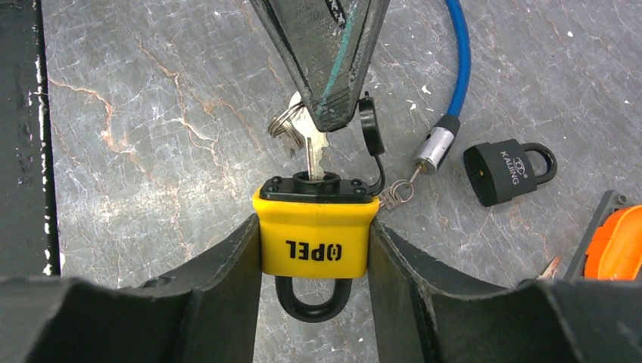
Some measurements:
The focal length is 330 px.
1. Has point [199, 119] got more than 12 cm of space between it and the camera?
Yes
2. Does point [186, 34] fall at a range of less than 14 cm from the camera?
No
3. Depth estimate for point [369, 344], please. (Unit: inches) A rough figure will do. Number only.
10
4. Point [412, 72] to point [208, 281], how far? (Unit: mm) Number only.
322
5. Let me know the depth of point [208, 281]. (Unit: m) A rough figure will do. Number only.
0.08
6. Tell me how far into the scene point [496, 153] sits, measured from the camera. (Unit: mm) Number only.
294
